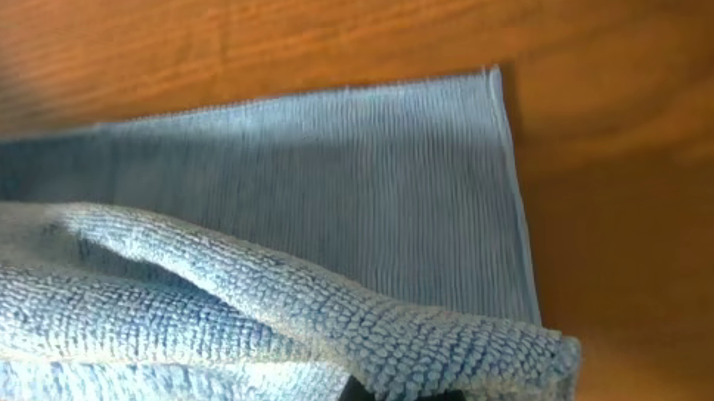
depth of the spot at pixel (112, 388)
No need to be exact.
182 mm

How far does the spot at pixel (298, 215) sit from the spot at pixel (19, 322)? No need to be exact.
94 mm

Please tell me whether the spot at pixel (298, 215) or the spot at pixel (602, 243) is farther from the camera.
The spot at pixel (298, 215)

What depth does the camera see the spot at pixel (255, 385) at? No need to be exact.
160 mm

